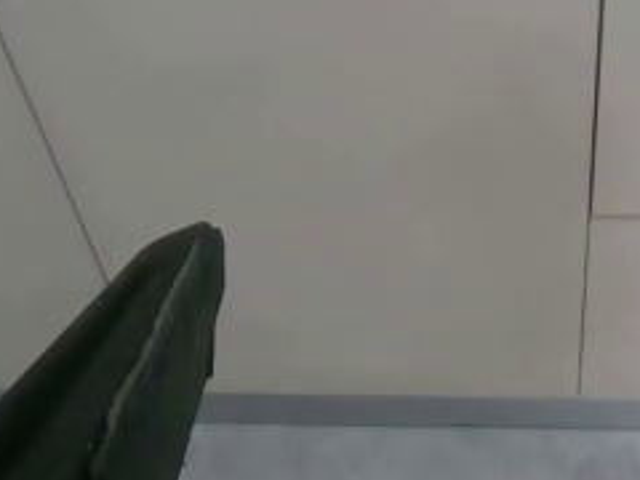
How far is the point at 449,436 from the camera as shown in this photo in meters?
0.83

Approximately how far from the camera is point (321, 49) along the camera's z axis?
558 millimetres

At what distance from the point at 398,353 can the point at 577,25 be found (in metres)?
0.33

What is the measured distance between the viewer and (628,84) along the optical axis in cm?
52.2

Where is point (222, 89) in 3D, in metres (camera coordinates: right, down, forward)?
(-0.059, -0.098, 0.595)

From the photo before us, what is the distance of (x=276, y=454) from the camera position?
2.860ft

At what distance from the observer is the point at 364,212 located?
63.4 centimetres

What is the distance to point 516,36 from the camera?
519mm

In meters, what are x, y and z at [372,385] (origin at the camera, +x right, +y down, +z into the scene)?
(0.048, 0.126, 0.756)

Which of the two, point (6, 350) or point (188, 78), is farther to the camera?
point (6, 350)

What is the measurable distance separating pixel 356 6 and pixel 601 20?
0.484 ft

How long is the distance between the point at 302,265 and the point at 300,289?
0.03 m

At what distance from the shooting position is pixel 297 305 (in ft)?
2.34

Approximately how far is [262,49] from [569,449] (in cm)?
46.6

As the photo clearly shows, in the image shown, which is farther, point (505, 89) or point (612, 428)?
point (612, 428)

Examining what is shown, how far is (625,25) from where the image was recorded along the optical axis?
1.637 feet

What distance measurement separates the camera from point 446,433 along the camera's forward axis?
0.83m

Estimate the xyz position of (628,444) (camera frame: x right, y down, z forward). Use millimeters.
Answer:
(289, 192, 771)

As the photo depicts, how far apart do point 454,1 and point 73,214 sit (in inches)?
13.69

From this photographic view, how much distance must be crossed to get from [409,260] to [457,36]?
188mm

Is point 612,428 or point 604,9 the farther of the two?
point 612,428
